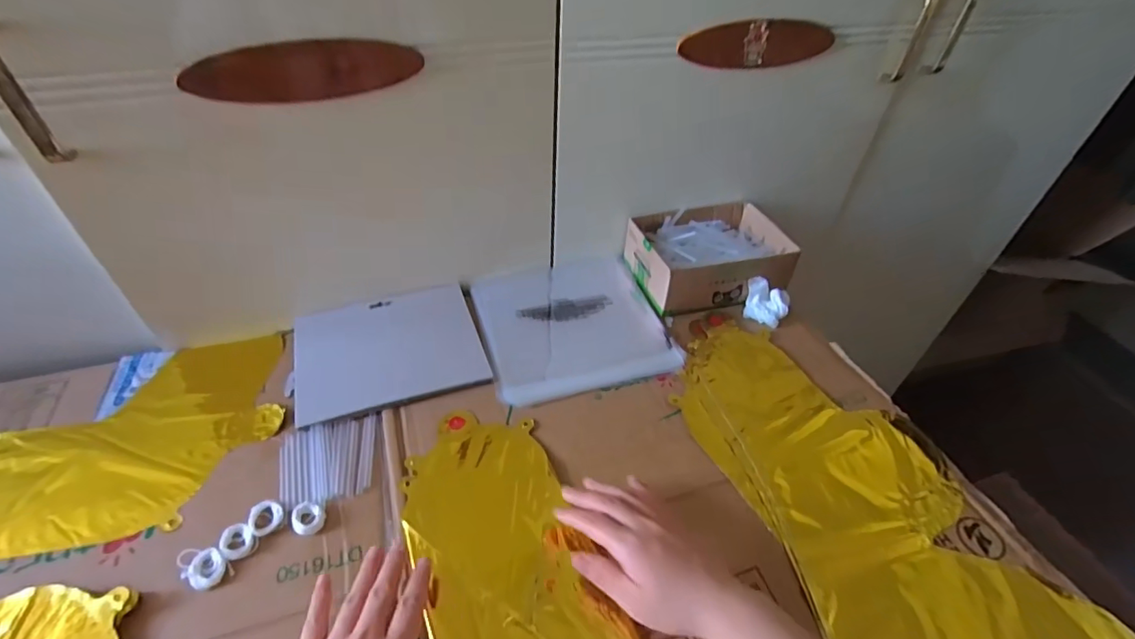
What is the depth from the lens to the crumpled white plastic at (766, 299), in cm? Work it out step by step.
Opposite edges: (747, 295), (789, 311)
Real size across the view ≈ 5.5 cm
Apparent size = √((789 - 747)² + (311 - 295)²) = 45 px
Focal length ≈ 520 px
Distance = focal length × real size / apparent size = 520 × 5.5 / 45 = 63.6 cm
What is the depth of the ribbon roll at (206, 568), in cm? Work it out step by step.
Opposite edges: (180, 567), (227, 567)
Real size across the view ≈ 3.6 cm
Apparent size = 227 - 180 = 47 px
Distance = focal length × real size / apparent size = 520 × 3.6 / 47 = 39.8 cm
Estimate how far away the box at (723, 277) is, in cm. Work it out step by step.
Opposite edges: (629, 269), (796, 243)
Real size across the view ≈ 22.1 cm
Apparent size = √((796 - 629)² + (269 - 243)²) = 169 px
Distance = focal length × real size / apparent size = 520 × 22.1 / 169 = 68.0 cm
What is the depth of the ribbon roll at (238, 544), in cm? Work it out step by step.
Opposite edges: (219, 550), (254, 532)
Real size across the view ≈ 3.2 cm
Apparent size = √((254 - 219)² + (550 - 532)²) = 39 px
Distance = focal length × real size / apparent size = 520 × 3.2 / 39 = 42.7 cm
